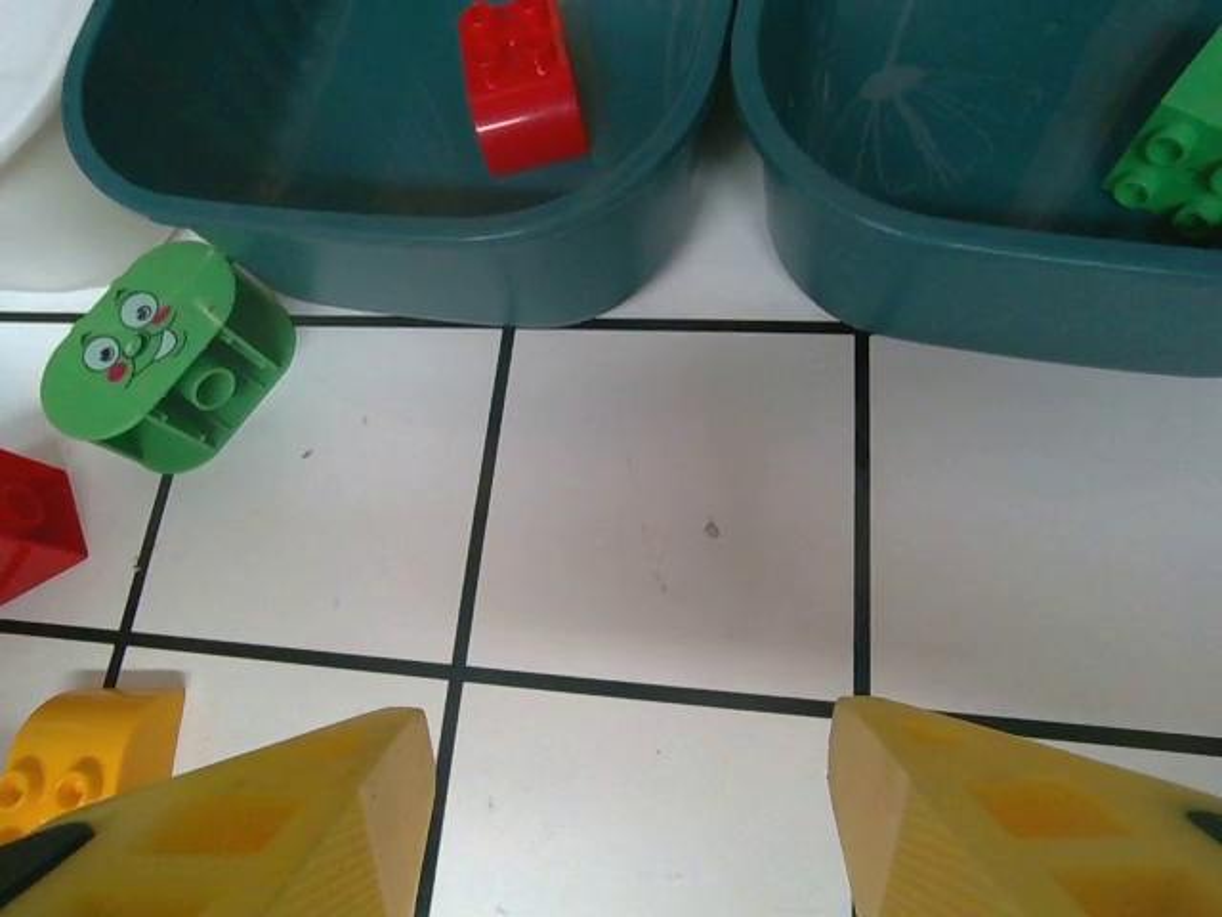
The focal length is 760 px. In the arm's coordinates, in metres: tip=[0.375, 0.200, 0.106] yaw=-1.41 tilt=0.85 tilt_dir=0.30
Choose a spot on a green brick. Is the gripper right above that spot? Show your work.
Green brick: at (1175, 144)
Where the gripper would land: (685, 752)
Error right in the picture ≈ 0.126 m
Error up in the picture ≈ 0.135 m
Picture right, in the arm's axes = (cos(yaw), sin(yaw)) = (cos(-1.41), sin(-1.41)) = (0.160, -0.987)
Picture up, in the arm's axes = (-sin(yaw), cos(yaw)) = (0.987, 0.160)
Move = error right × picture right + error up × picture up = 0.126 × (0.160, -0.987) + 0.135 × (0.987, 0.160) = (0.153, -0.103) m
Goal = tip + move = (0.375, 0.200) + (0.153, -0.103) = (0.528, 0.097) m
Length of the move = √(0.153² + (-0.103)²) = 0.184 m
Lined up (within 0.02 m)? 0.184 ≥ 0.02, so no
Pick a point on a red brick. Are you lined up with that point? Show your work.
Red brick: at (520, 86)
Where the gripper would land: (685, 752)
Error right in the picture ≈ -0.038 m
Error up in the picture ≈ 0.183 m
Picture right, in the arm's axes = (cos(yaw), sin(yaw)) = (cos(-1.41), sin(-1.41)) = (0.160, -0.987)
Picture up, in the arm's axes = (-sin(yaw), cos(yaw)) = (0.987, 0.160)
Move = error right × picture right + error up × picture up = -0.038 × (0.160, -0.987) + 0.183 × (0.987, 0.160) = (0.175, 0.067) m
Goal = tip + move = (0.375, 0.200) + (0.175, 0.067) = (0.550, 0.267) m
Length of the move = √(0.175² + 0.067²) = 0.187 m
Lined up (within 0.02 m)? 0.187 ≥ 0.02, so no
